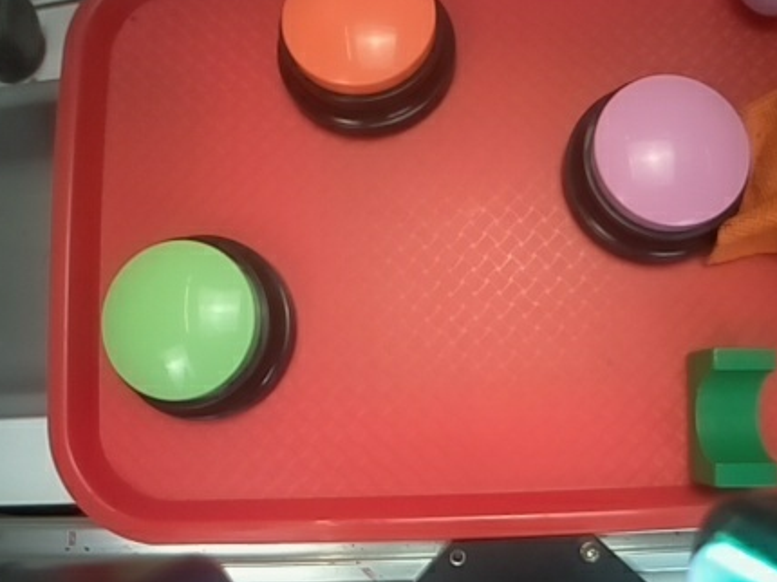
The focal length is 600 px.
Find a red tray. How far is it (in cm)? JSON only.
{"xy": [472, 337], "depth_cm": 28.6}
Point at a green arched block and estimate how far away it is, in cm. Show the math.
Location: (730, 414)
Endpoints: (731, 349), (735, 486)
Size in pixels = √((735 − 731)² + (486 − 349)²) = 137 px
Actual size ≈ 6.1 cm
Depth = focal length × actual size / size in pixels = 600 × 6.1 / 137 = 26.7 cm
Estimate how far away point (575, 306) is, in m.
0.287
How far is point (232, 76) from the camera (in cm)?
29.2
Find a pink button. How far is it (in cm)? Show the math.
Location: (667, 152)
Endpoints: (589, 153), (748, 153)
Size in pixels = 748 − 589 = 159 px
Actual size ≈ 7.1 cm
Depth = focal length × actual size / size in pixels = 600 × 7.1 / 159 = 26.8 cm
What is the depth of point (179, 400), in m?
0.255
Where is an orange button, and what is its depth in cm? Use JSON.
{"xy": [358, 20], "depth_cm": 25.8}
